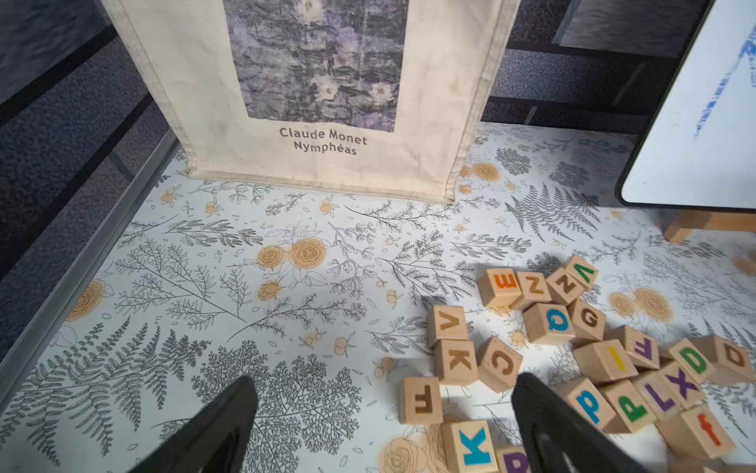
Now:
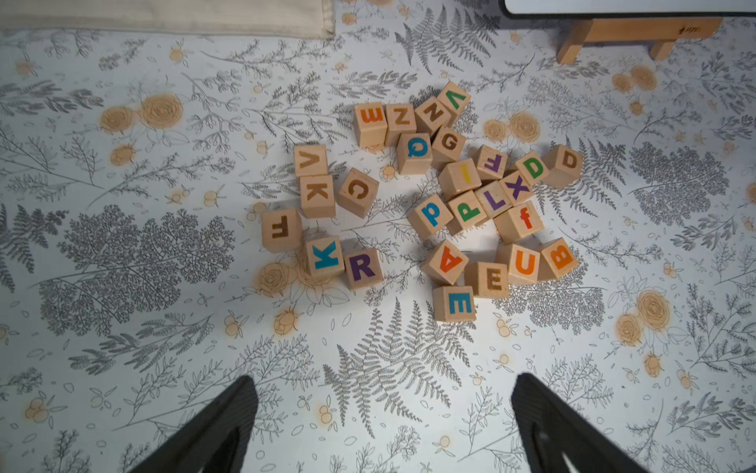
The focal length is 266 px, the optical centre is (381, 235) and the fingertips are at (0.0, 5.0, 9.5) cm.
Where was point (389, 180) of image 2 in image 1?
[519, 348]
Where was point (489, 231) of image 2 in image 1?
[650, 434]
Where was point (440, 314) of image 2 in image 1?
out of view
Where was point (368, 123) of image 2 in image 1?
[502, 289]
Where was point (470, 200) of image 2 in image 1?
[630, 393]
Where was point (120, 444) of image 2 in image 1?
out of view
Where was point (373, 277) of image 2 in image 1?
out of view
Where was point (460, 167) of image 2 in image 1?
[609, 349]
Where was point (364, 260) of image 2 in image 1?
[521, 461]
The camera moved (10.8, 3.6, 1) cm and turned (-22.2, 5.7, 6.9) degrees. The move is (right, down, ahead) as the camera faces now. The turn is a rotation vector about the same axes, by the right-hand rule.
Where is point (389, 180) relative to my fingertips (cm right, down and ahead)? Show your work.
Match in image 1: (519, 348)
Lens distortion: small
Without the rotation = (519, 348) rotated by (22.2, -5.7, -6.9) degrees = (484, 223)
Shift in x = 484 − 389 = 95 px
Pixels from centre = 484 − 381 = 103 px
Depth = (focal length × move right − pixels from centre × move ahead) / shift = (266 × 10.8 − 103 × 1) / 95 = (2872.8 − 103) / 95 = 2769.8 / 95 = 29.2 cm
Right of the camera ≈ 0.9 cm
Down from the camera ≈ -5.6 cm
Offset = (right, down, depth) − fingertips = (0.9, -5.6, 29.2) − (0.0, 5.0, 9.5) = (0.9, -10.6, 19.7) cm
Between the fingers? no
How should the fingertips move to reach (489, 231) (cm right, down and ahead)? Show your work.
Match in image 1: (650, 434)
Lens distortion: small
Without the rotation = (650, 434) rotated by (22.2, -5.7, -6.9) degrees = (579, 272)
Shift in x = 579 − 489 = 90 px
Pixels from centre = 579 − 381 = 198 px
Depth = (focal length × move right − pixels from centre × move ahead) / shift = (266 × 10.8 − 198 × 1) / 90 = (2872.8 − 198) / 90 = 2674.8 / 90 = 29.7 cm
Right of the camera = (x − centre x) × depth / focal length = (489 − 381) × 29.7 / 266 = 12.1 cm
Down from the camera = (y − centre y) × depth / focal length = (231 − 235) × 29.7 / 266 = -0.4 cm
Offset = (right, down, depth) − fingertips = (12.1, -0.4, 29.7) − (0.0, 5.0, 9.5) = (12.1, -5.4, 20.2) cm
Between the fingers? no
